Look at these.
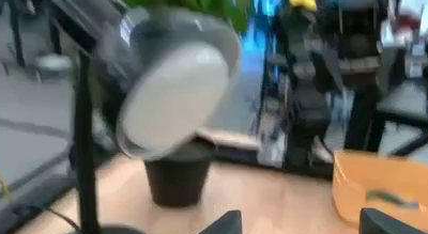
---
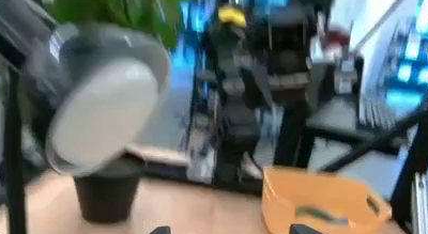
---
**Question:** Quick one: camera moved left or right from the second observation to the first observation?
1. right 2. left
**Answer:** 2

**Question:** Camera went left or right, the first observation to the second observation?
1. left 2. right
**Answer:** 2

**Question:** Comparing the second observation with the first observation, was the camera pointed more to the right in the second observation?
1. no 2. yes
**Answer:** 2

